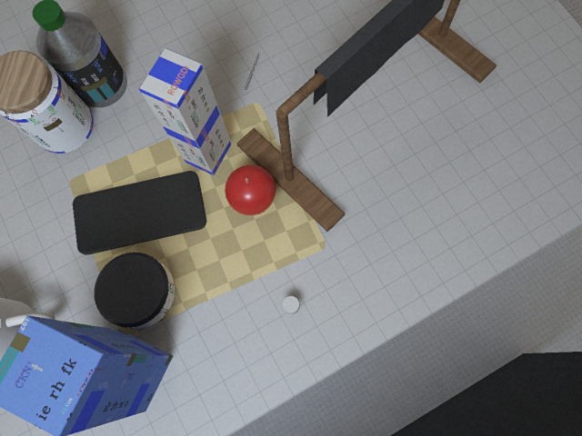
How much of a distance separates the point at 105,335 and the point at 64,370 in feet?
0.340

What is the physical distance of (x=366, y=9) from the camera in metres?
0.701

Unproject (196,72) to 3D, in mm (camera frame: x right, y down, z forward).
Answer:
(-87, -135, 475)

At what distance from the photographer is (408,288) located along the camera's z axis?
0.597 meters

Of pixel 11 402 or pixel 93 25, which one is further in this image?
pixel 93 25

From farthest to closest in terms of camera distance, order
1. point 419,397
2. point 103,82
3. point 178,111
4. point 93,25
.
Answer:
point 419,397
point 103,82
point 93,25
point 178,111

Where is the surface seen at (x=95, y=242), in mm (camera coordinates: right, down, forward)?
(-235, 30, 618)

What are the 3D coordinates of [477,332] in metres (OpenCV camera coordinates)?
(0.543, 0.335, 1.492)

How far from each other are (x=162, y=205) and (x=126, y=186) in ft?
0.173

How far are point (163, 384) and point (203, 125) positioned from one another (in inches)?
11.53

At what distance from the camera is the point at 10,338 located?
21.49 inches

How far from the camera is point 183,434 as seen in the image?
0.564 m

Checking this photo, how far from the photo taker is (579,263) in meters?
1.534

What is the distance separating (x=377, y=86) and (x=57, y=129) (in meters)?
0.399

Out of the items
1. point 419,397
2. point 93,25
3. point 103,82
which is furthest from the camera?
point 419,397

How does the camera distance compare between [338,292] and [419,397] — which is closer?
[338,292]

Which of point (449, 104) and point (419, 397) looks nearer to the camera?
point (449, 104)

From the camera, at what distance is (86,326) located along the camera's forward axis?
492 millimetres

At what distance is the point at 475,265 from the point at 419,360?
3.142 ft

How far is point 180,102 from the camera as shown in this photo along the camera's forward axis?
470 mm

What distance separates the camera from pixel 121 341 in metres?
0.498

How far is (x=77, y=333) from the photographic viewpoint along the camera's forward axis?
424 mm

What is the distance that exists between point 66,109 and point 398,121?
1.319 ft
